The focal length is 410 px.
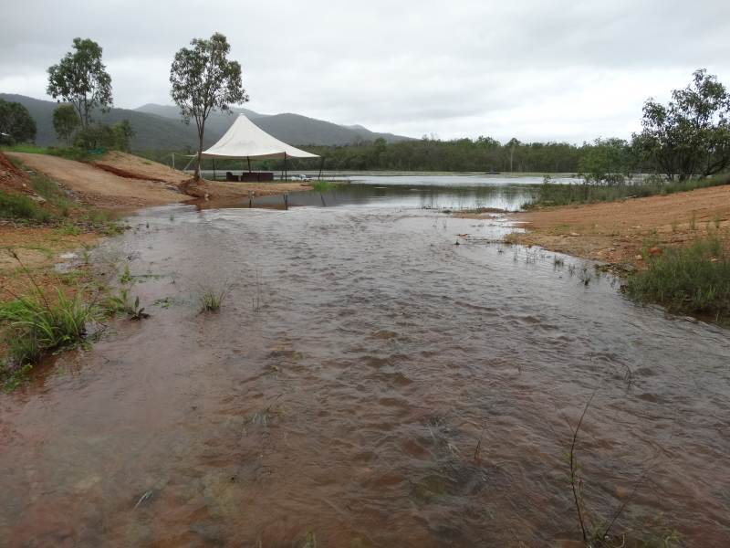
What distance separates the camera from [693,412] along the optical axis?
10.5ft

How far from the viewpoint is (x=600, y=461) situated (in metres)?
2.68

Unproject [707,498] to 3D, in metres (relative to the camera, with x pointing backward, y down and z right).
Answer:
(-2.38, 1.29, 1.97)

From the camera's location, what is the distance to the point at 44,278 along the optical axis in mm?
6023

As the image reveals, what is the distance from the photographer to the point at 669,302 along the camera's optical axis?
5641 mm

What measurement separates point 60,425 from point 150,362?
1.00m

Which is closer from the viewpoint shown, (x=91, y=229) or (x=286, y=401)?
(x=286, y=401)

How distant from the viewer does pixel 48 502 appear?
2.30 meters

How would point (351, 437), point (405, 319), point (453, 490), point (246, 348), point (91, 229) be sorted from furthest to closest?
point (91, 229) → point (405, 319) → point (246, 348) → point (351, 437) → point (453, 490)

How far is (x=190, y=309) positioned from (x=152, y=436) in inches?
110

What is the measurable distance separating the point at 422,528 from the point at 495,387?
1651 mm

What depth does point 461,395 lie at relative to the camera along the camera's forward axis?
3459mm

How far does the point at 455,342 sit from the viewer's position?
4.51 meters

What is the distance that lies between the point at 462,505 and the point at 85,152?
35.1 meters

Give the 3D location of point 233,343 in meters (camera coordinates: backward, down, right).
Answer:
(-4.46, 0.75, -1.42)

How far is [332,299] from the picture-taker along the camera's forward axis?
6.00 m

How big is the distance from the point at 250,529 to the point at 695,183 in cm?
1878

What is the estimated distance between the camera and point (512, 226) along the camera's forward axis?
42.4ft

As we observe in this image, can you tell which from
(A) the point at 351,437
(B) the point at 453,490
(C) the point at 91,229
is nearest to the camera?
(B) the point at 453,490

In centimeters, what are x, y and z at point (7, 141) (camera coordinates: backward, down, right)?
(-3903, -1249, -3362)

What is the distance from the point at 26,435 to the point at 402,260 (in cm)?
663

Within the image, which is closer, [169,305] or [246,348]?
[246,348]

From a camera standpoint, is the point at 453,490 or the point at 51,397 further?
the point at 51,397
